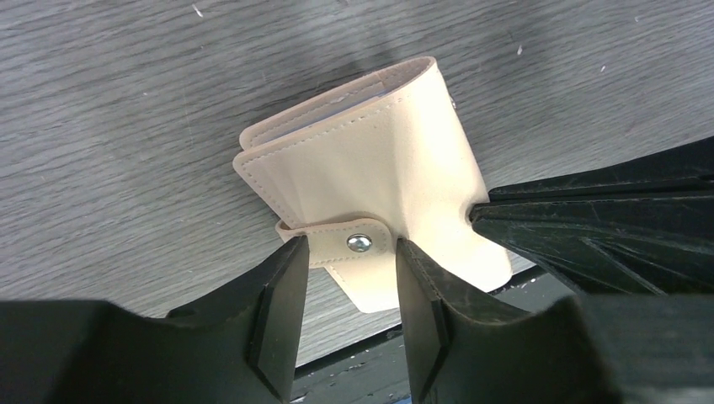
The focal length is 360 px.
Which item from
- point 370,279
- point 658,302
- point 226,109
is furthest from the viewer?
point 370,279

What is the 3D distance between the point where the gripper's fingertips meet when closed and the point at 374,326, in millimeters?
76

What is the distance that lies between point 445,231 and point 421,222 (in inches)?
0.44

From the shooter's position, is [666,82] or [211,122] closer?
[211,122]

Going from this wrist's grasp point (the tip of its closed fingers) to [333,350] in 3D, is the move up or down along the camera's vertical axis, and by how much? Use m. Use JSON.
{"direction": "down", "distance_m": 0.064}

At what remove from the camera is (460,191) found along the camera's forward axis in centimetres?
13.2

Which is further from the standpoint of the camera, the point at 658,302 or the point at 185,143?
the point at 185,143

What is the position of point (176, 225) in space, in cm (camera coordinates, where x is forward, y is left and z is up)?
(14.6, 7.3, -0.9)

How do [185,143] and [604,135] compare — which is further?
[604,135]

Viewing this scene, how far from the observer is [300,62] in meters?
0.13

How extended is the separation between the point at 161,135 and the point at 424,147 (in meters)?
0.09

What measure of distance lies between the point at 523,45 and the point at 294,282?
13.5 centimetres

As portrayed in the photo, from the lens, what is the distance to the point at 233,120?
135mm

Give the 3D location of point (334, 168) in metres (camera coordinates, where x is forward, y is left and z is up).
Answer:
(0.125, 0.008, 0.012)

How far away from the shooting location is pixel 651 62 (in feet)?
0.58

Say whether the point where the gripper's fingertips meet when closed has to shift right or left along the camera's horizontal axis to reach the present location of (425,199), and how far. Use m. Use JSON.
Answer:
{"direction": "right", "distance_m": 0.028}

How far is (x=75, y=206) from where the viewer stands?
132 millimetres

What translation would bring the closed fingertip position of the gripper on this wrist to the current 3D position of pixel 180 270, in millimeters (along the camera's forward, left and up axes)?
(6, 73, -11)

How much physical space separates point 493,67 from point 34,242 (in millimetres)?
194

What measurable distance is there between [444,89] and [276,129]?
60 mm

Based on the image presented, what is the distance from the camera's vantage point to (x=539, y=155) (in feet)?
0.60

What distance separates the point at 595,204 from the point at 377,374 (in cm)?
16.6

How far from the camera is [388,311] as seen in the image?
201 mm

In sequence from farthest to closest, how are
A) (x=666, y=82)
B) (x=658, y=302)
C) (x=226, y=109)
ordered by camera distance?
1. (x=666, y=82)
2. (x=226, y=109)
3. (x=658, y=302)

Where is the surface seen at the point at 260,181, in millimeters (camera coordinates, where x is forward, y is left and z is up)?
(130, 35, 8)

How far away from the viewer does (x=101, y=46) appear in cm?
11.4

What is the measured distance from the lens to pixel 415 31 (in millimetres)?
139
